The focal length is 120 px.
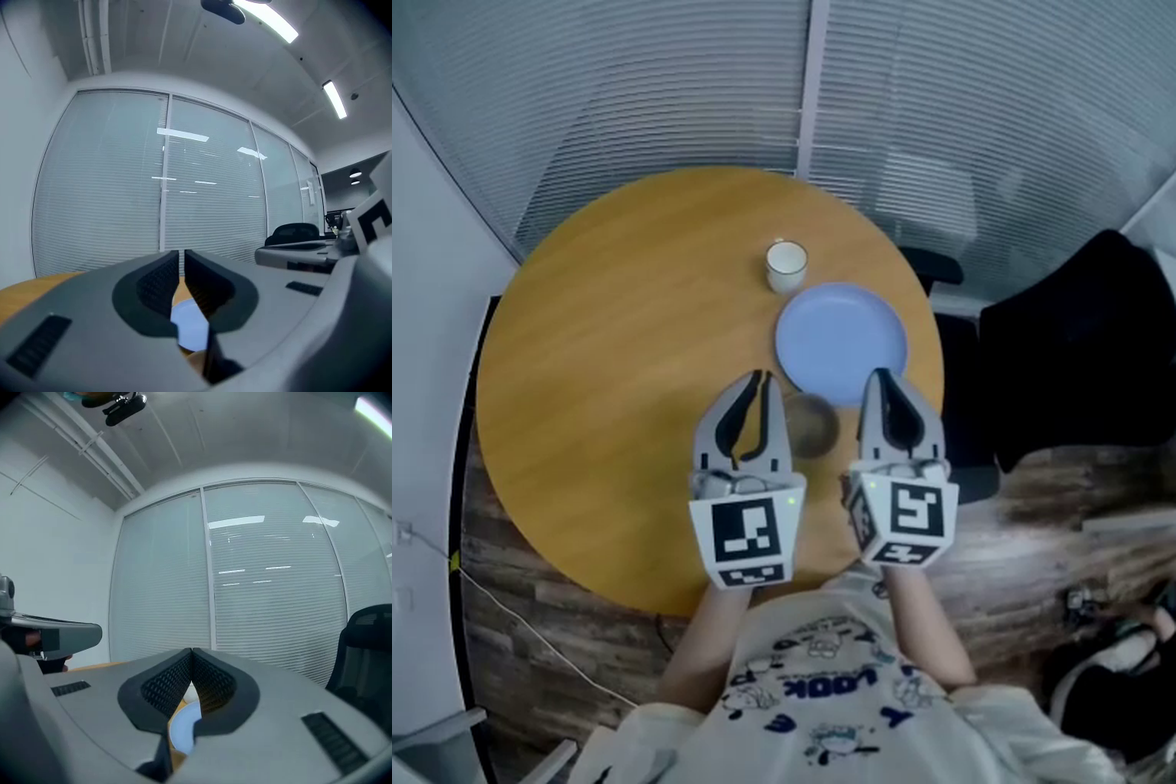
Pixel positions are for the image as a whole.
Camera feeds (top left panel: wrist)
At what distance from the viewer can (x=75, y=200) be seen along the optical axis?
0.51m

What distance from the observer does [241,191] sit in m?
1.00

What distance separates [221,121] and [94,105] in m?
1.23

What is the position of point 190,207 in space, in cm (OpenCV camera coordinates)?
(-3.4, 8.4, 80.9)

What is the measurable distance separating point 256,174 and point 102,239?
1416 mm

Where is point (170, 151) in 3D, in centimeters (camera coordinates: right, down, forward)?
(-18.7, -33.3, 81.8)

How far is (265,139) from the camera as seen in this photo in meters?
1.26

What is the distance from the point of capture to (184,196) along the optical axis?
2.638 ft

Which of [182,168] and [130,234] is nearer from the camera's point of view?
[130,234]

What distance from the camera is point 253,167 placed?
3.668 ft

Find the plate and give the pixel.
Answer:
(191, 325)

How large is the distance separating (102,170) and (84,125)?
0.47 metres

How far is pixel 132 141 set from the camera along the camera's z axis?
730 mm

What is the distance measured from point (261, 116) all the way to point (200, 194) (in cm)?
149.8

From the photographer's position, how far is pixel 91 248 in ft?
1.68

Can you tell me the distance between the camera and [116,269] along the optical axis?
0.06m

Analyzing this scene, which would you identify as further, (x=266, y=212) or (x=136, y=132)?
(x=266, y=212)

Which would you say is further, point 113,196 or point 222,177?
point 222,177
